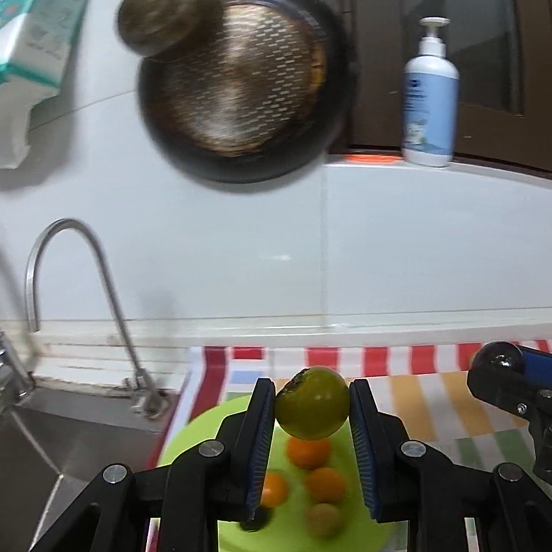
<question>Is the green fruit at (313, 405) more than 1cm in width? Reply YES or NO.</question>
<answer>YES</answer>
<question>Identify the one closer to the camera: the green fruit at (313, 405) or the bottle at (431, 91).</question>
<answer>Pretty sure it's the green fruit.</answer>
